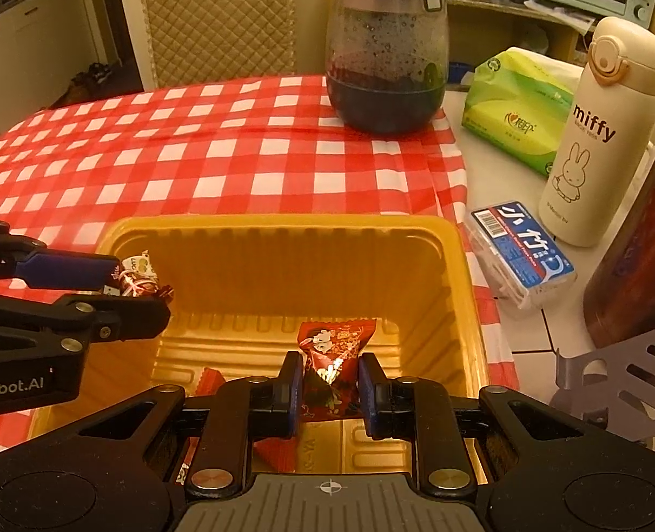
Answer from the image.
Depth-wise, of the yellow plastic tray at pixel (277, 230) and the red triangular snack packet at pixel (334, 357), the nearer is the red triangular snack packet.
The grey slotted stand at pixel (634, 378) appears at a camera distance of 6.0 inches.
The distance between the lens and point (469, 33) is 42.3 inches.
